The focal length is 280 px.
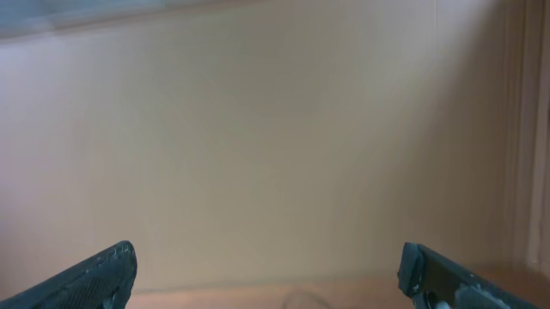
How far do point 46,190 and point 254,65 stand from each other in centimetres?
68.7

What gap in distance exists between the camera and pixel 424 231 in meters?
0.72

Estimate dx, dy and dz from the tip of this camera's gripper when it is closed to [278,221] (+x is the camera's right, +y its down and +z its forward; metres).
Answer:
(0.016, 0.148, 0.655)

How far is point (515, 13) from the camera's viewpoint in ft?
1.96

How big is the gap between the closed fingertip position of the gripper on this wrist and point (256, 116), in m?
0.61

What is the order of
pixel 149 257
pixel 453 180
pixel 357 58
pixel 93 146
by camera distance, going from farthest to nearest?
pixel 149 257 > pixel 93 146 > pixel 453 180 > pixel 357 58

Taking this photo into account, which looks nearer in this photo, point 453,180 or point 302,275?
point 453,180

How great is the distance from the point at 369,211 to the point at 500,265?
0.37m

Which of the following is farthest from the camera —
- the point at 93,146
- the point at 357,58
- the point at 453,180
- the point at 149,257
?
the point at 149,257

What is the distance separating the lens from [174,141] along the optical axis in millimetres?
722

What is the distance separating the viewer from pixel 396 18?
0.61 m

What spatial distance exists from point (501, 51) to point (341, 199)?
491 millimetres

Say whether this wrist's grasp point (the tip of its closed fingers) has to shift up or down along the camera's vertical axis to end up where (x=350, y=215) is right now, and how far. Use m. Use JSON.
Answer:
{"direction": "down", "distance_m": 0.128}

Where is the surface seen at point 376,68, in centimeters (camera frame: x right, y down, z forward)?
(24.2, -19.8, 64.2)

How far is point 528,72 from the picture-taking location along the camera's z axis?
0.61 metres

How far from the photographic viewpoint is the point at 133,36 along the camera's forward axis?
0.67 m

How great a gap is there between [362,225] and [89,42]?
2.736 feet

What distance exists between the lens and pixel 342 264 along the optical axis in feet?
2.50

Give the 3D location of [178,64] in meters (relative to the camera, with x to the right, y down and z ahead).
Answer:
(-0.229, -0.218, 0.679)

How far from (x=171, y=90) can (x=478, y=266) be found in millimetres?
915

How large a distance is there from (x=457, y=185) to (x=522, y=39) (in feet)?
1.15

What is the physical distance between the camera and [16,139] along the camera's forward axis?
758mm

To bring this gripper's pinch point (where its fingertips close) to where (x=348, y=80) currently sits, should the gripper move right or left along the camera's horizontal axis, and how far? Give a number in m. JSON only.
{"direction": "right", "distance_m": 0.179}

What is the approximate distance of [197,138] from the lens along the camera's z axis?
71.5 centimetres

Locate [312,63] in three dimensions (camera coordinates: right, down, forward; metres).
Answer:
(0.094, -0.210, 0.651)

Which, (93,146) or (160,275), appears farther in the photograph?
(160,275)

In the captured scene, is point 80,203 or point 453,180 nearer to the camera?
point 453,180
